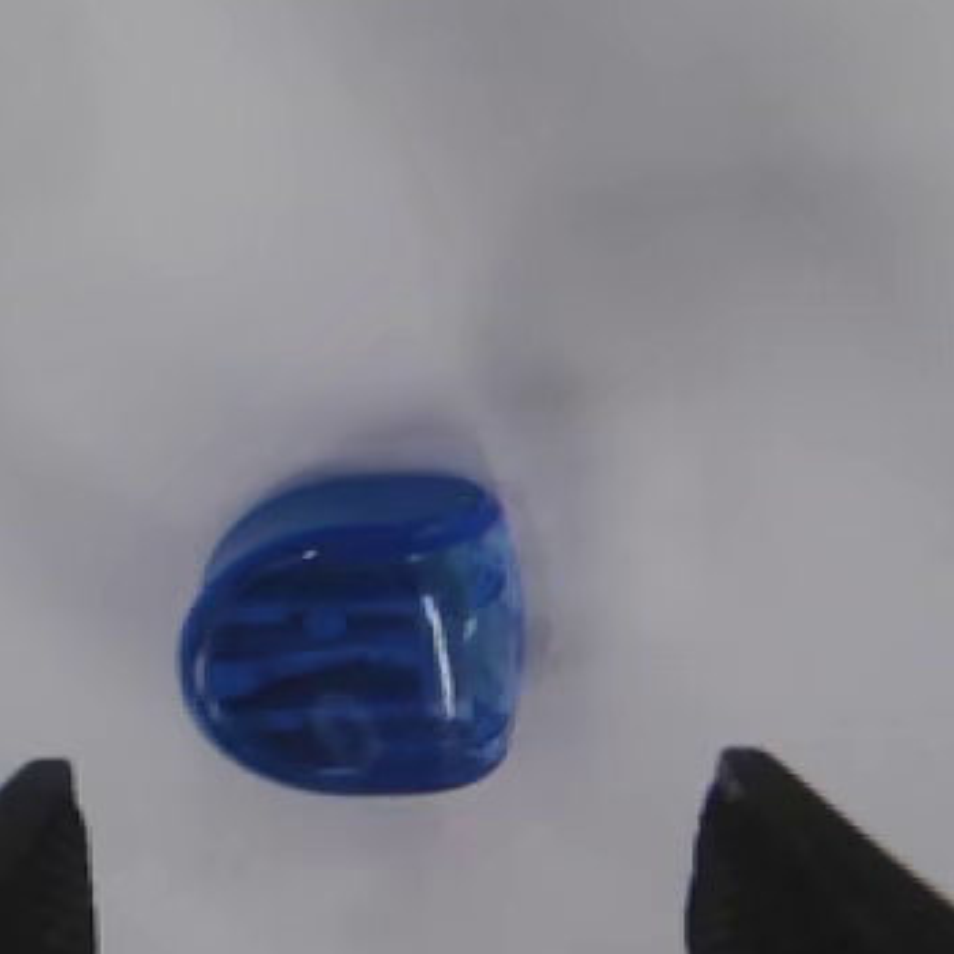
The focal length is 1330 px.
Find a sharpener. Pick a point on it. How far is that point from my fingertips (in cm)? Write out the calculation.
Where the fingertips would meet: at (384, 794), depth ≈ 12.1 cm
Sharpener: at (350, 631), depth ≈ 15.6 cm
Ahead = object depth - fingertip depth = 15.6 - 12.1 = 3.5 cm
Right of the fingertips ≈ -0.4 cm
Down from the fingertips ≈ -1.2 cm
Total distance = √(ahead² + right² + down²) = √(3.5² + (-0.4)² + (-1.2)²) = 3.7 cm
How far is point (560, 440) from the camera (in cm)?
16.4
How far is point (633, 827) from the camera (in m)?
0.185
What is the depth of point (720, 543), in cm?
16.8
